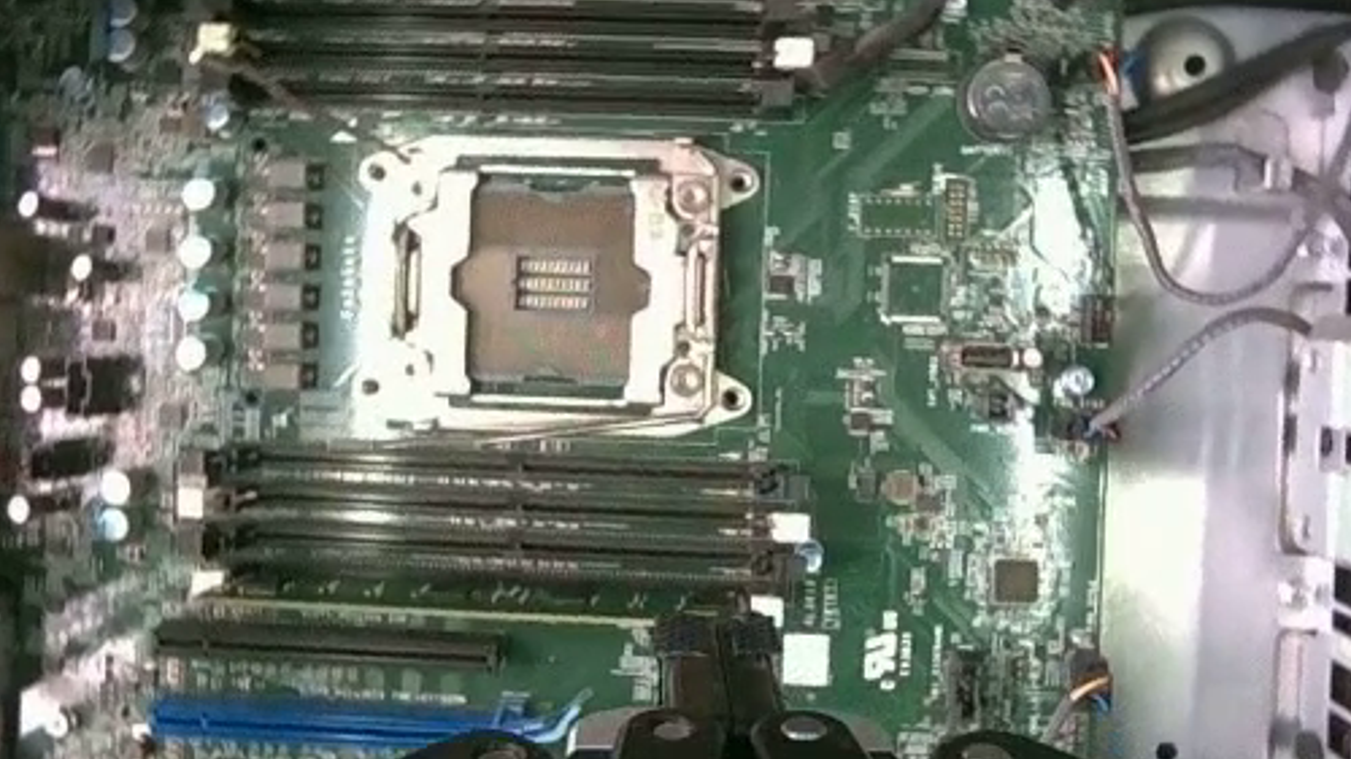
- the processor socket near (541,271) distance from viewpoint: 28 centimetres.
- the green motherboard near (379,190) depth estimate: 28 centimetres.
- width of the processor socket near (541,271) in scene: 9 centimetres.
